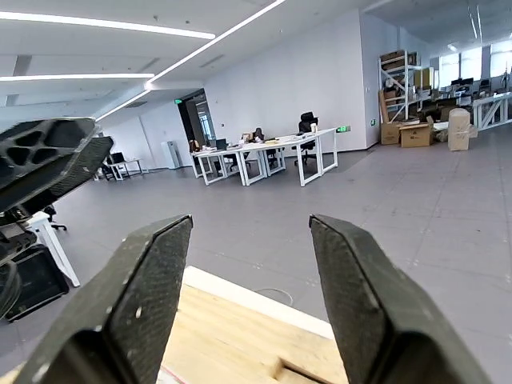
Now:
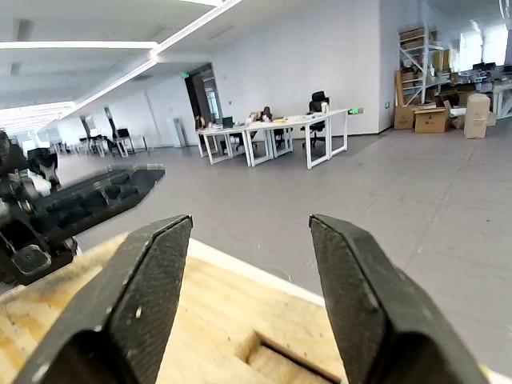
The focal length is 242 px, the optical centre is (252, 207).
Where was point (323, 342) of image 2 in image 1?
[330, 364]
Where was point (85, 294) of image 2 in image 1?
on the gripper
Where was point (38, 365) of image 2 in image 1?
on the gripper
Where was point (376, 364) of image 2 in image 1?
on the gripper
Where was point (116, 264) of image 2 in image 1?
on the gripper
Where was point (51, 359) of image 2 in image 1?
on the gripper
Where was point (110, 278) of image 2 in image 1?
on the gripper
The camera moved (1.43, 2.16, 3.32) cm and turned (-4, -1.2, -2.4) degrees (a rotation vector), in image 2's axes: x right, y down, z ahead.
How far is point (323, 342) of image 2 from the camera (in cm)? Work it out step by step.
Same point in image 1: (330, 364)
Lens distortion: small
Corrected for the turn = (330, 364) rotated by (4, 1.2, 2.4) degrees = (326, 345)
Parallax in x = 326 - 323 = 3 px, too small to triangulate
Depth ≈ 31.4 cm
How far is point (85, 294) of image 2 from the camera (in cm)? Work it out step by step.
Same point in image 1: it moves with the camera, so can't triangulate
Depth ≈ 5.7 cm
